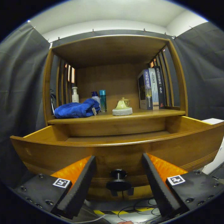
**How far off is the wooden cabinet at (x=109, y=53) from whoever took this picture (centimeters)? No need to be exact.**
50

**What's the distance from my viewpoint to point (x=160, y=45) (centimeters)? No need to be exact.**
38

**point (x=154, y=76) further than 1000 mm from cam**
No.

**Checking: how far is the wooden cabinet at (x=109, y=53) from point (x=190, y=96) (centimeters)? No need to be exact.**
143

